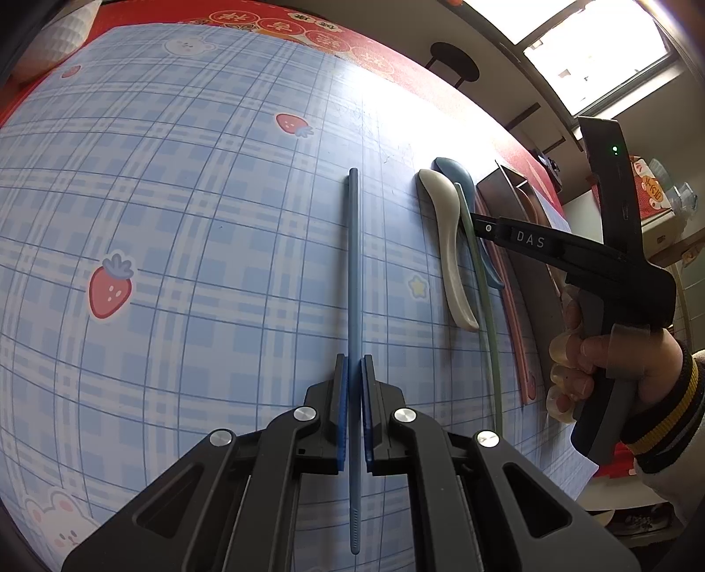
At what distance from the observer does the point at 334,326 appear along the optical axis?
13.5 cm

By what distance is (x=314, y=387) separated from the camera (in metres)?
0.10

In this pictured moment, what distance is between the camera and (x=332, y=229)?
15.3 cm

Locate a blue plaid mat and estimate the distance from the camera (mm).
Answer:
(176, 220), 111 mm

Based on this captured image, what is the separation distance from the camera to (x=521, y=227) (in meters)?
0.13

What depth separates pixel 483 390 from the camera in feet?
0.57

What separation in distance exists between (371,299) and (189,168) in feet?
0.42

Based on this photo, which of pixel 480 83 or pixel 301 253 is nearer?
pixel 301 253

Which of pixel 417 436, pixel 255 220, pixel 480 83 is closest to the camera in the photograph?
pixel 417 436

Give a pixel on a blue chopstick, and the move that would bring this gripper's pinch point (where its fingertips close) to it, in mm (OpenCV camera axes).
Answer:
(354, 264), offset (2, -50, 17)

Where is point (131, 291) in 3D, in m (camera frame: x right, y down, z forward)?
(-0.097, -0.001, 0.092)

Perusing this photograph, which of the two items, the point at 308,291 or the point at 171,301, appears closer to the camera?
the point at 171,301

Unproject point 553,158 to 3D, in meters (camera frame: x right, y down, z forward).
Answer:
(1.315, -0.870, 1.229)

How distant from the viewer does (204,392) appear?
0.10 m

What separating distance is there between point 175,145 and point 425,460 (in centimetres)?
19.1

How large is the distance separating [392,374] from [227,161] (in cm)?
15.4

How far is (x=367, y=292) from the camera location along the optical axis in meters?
0.15

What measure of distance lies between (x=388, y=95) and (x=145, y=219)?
0.935ft

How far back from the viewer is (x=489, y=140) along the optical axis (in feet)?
1.23
